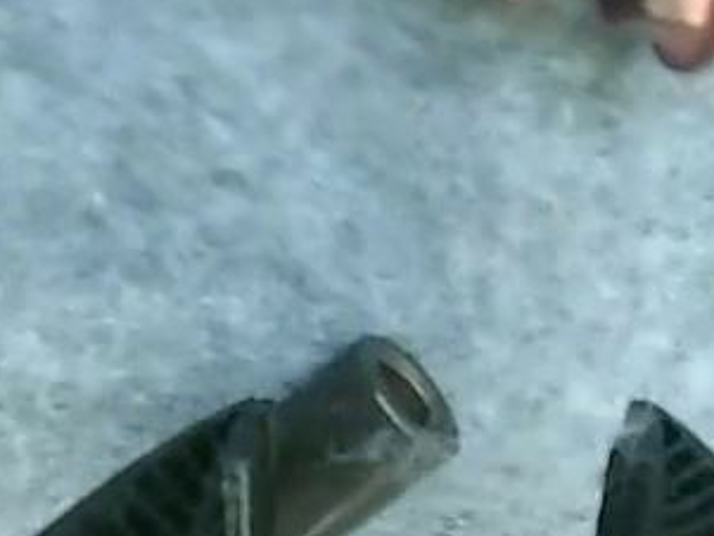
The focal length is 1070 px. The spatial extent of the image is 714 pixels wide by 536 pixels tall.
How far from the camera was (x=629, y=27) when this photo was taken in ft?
0.359

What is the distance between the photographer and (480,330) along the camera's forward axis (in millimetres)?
128

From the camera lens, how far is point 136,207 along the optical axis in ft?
0.385

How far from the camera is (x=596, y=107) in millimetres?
114

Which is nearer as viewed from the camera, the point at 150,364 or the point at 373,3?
the point at 373,3

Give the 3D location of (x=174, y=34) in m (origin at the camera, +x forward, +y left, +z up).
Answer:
(0.107, 0.018, 0.024)

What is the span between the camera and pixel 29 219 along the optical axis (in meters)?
0.117

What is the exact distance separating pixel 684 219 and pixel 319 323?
4.4 centimetres

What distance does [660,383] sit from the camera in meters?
0.133

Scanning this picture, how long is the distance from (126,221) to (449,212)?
0.036 meters

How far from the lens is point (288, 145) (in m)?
0.114

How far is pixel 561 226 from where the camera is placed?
12.1 cm

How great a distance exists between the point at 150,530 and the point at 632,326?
0.061 metres

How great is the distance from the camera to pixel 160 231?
0.390 ft

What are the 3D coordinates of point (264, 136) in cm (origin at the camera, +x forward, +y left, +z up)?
(11.4, 1.0, 1.4)

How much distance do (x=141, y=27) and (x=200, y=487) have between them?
0.155 ft

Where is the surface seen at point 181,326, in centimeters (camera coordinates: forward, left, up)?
(12.5, 2.1, -0.7)

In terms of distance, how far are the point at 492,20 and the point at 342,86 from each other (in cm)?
1.7

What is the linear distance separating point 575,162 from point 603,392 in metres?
0.032
